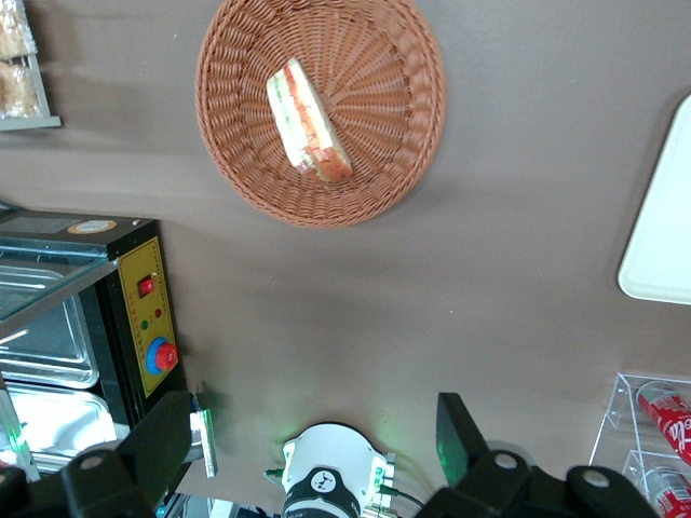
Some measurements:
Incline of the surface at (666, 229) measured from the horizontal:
1 deg
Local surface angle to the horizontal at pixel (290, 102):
45 deg
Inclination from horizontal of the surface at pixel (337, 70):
4 deg
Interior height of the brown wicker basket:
4 cm
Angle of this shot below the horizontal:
66 deg
